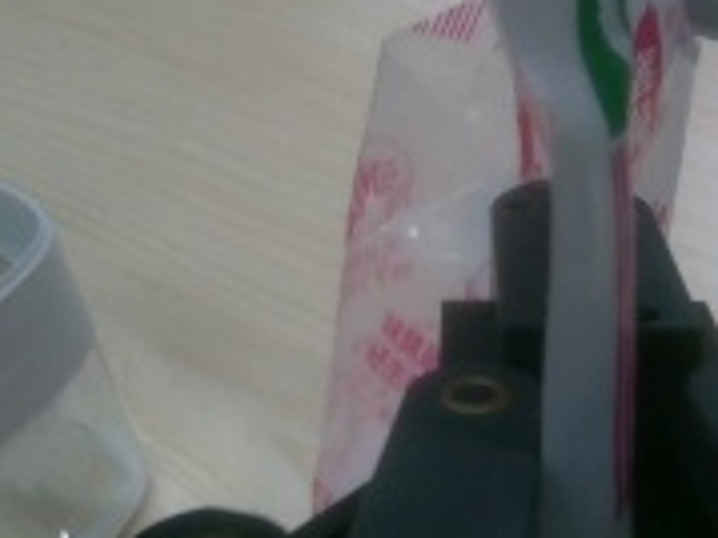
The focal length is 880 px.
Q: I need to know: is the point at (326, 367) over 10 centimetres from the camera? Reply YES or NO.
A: YES
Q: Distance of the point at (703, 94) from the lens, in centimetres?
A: 42.8 centimetres.
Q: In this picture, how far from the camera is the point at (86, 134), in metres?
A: 0.445 metres.
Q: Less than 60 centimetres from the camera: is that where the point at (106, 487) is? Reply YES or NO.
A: YES
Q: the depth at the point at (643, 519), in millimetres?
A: About 77 millimetres from the camera.
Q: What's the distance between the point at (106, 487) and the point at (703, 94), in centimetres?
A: roughly 33.0 centimetres
